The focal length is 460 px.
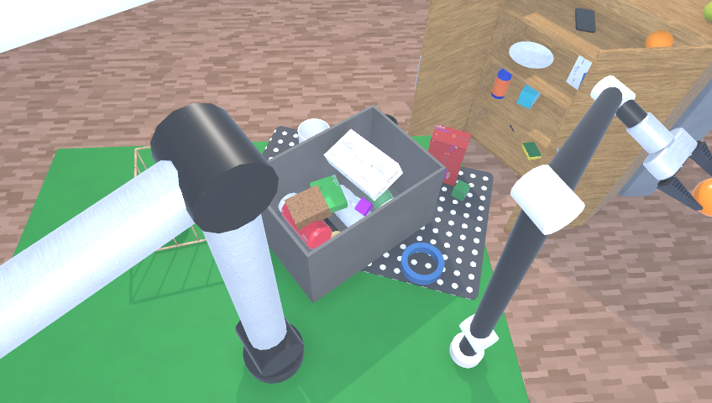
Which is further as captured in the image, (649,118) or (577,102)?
(577,102)

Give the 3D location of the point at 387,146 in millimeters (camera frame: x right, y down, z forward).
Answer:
(82, -142, 1183)

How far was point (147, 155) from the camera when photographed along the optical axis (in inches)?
52.00

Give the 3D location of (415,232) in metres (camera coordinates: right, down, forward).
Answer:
(0.154, 0.080, 1.187)

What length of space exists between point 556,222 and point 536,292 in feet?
4.832

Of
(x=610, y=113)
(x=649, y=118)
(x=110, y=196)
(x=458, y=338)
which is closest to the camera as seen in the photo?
(x=110, y=196)

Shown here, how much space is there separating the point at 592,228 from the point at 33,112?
9.162 ft

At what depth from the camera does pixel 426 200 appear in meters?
1.089

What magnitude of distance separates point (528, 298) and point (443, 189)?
817 mm

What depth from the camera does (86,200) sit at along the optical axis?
122.3 cm

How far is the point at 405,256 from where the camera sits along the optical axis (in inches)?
44.02

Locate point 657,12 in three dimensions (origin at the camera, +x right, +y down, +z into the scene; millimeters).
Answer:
(911, -571, 1377)

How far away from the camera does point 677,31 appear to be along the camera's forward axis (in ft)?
5.231

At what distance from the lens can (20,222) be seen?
1962mm

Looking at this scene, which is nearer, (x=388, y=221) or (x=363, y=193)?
(x=388, y=221)

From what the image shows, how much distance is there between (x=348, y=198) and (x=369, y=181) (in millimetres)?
148

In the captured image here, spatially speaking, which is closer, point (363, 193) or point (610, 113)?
point (610, 113)

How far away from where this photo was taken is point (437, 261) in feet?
3.701

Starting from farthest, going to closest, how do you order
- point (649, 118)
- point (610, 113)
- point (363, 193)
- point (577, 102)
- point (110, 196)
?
1. point (577, 102)
2. point (363, 193)
3. point (649, 118)
4. point (610, 113)
5. point (110, 196)

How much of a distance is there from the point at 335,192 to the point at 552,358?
1.125 metres

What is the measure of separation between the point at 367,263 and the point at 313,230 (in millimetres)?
177

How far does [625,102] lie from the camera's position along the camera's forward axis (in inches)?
34.62

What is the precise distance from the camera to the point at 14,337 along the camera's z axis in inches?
17.13
